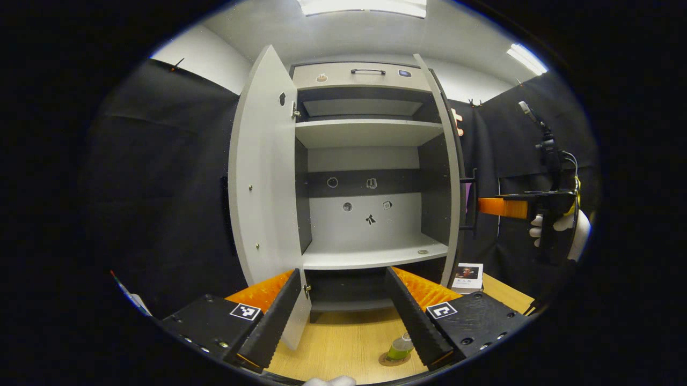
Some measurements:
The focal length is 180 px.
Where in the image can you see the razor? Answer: I can't spot any razor.
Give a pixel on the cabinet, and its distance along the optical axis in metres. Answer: (370, 80), 0.408 m
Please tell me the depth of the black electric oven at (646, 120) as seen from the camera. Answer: I'd need a view that shows the black electric oven, and this one doesn't.
